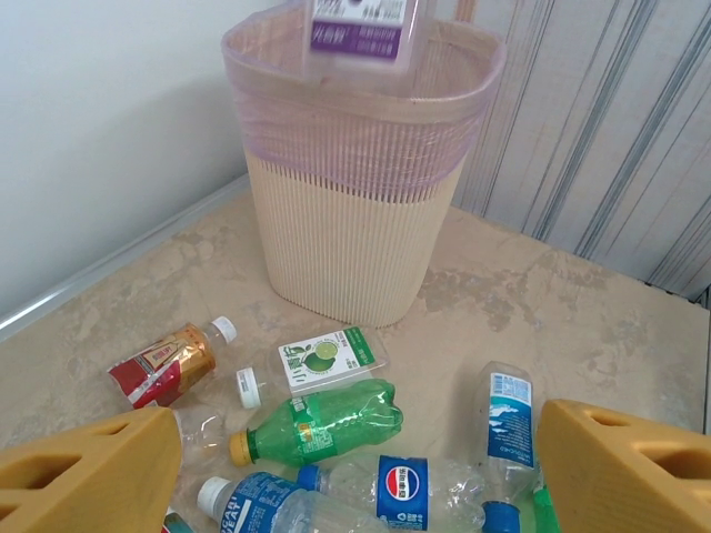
Relative to the green bottle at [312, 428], the gripper is on the right.
Of the label and the white cap at [220, 322], the object located closer to the end-effector's fingertips is the label.
The side of the image the white cap at [220, 322] must move toward to reach the bin at [353, 171] is the right.
In this shot, the vertical image direction of the bin at [353, 171] with respect to the green bottle is up.
